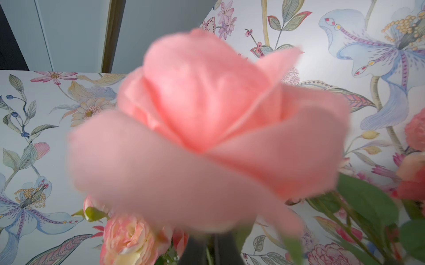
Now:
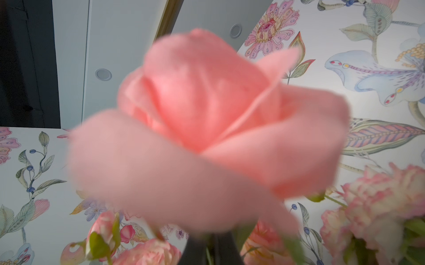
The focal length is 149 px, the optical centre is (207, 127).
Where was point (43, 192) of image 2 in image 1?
[38, 136]
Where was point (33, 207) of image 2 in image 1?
[34, 149]
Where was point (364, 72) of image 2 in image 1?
[350, 39]
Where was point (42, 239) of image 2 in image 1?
[54, 173]
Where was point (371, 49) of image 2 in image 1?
[367, 12]
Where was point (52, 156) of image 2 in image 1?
[33, 101]
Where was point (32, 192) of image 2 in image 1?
[27, 136]
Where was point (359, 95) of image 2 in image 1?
[338, 62]
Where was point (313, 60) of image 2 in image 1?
[310, 13]
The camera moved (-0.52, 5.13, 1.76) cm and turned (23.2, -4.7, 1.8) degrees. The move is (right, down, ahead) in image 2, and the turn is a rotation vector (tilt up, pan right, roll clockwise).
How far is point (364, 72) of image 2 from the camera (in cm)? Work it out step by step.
Same point in image 1: (350, 39)
Lens distortion: small, but non-square pixels can throw off triangulation
Depth by eye ≈ 28.7 cm
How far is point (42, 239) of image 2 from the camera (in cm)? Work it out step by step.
Same point in image 1: (54, 173)
Lens distortion: small, but non-square pixels can throw off triangulation
Depth by eye ≈ 36.5 cm
